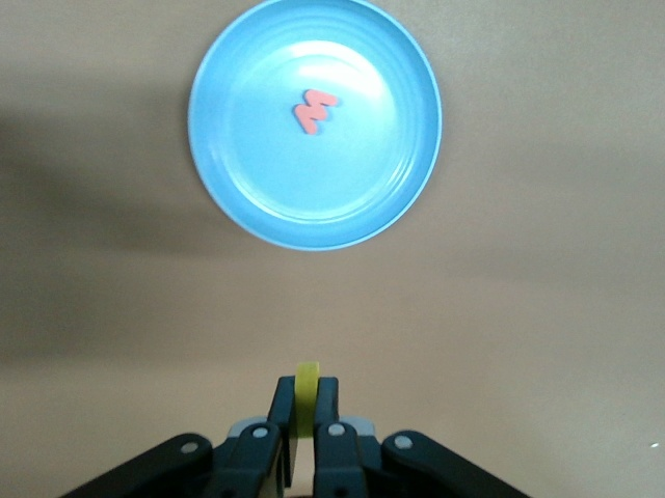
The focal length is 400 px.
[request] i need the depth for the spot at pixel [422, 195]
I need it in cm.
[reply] 37.3
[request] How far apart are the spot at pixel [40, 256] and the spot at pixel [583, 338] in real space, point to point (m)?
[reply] 0.580
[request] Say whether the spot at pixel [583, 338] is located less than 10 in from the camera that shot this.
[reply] no
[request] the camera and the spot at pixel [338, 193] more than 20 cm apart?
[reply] yes
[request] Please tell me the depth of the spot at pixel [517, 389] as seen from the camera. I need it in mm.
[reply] 500
